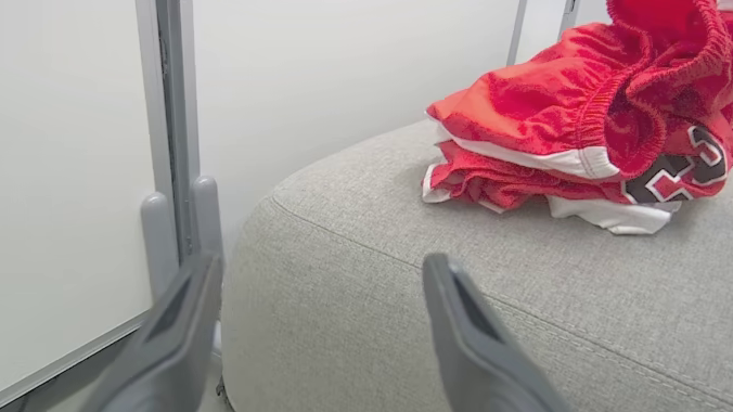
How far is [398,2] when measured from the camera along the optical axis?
974 millimetres

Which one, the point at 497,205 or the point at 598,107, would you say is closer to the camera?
the point at 598,107

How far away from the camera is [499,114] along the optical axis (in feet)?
1.223

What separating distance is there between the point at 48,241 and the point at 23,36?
211mm

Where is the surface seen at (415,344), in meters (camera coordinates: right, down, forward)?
(0.033, 0.091, 0.346)

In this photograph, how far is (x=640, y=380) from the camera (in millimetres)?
282

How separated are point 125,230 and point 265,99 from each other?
273mm

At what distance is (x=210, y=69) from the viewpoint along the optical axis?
0.676m

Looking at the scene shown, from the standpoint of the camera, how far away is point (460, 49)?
1.240 meters

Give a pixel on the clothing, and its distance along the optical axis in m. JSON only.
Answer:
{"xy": [584, 89], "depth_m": 0.352}

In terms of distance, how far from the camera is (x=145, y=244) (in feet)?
2.189

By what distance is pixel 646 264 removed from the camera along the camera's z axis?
33.3 cm

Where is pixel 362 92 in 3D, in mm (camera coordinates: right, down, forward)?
(-6, -205, 972)

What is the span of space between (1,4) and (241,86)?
31.0 centimetres

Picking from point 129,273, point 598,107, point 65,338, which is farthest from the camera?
point 129,273

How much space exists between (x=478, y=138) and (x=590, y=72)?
8.2cm

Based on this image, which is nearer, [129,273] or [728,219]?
[728,219]

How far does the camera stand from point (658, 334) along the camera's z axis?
0.293 m
